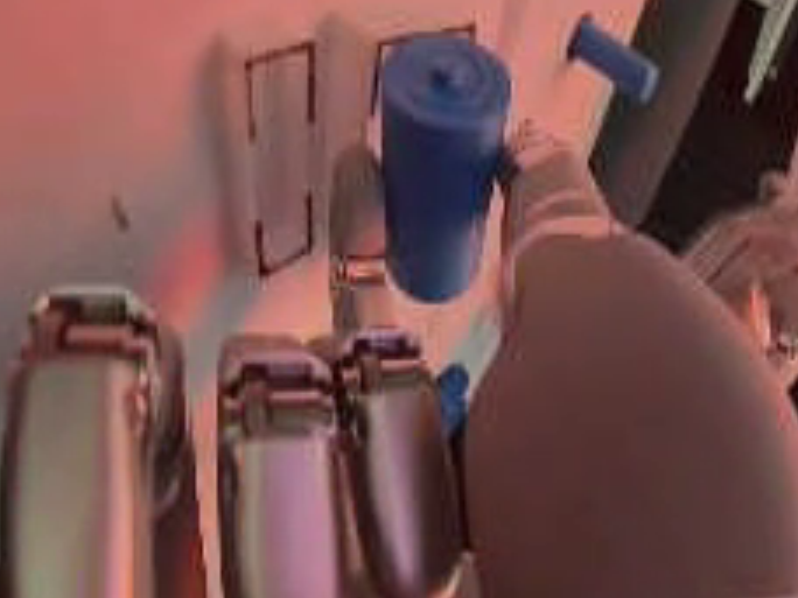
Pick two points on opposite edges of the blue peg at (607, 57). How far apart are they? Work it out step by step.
True size ≈ 4.4 cm
Edges: (574, 33), (653, 91)
Size in the image = √((653 - 574)² + (91 - 33)²) = 98 px
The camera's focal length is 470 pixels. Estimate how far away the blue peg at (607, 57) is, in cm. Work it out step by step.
Depth = focal length × true size / size in the image = 470 × 4.4 / 98 = 21.1 cm
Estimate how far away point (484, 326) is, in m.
0.341
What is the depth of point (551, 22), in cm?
19.9
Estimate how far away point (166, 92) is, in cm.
9.4
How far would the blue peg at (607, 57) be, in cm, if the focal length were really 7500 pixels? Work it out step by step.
Depth = focal length × true size / size in the image = 7500 × 4.4 / 98 = 336.7 cm
